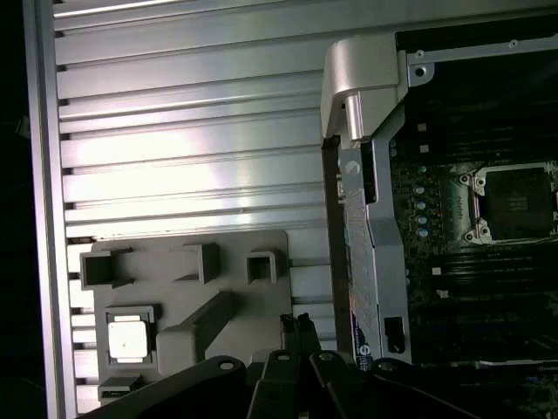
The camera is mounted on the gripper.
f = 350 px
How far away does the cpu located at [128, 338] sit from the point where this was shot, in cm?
36.1 cm
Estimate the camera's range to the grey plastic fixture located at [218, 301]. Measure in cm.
32.3 cm
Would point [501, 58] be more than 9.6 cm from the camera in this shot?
Yes
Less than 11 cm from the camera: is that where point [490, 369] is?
No
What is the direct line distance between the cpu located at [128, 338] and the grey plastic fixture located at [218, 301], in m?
0.119 m
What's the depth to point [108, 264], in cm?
37.6 cm
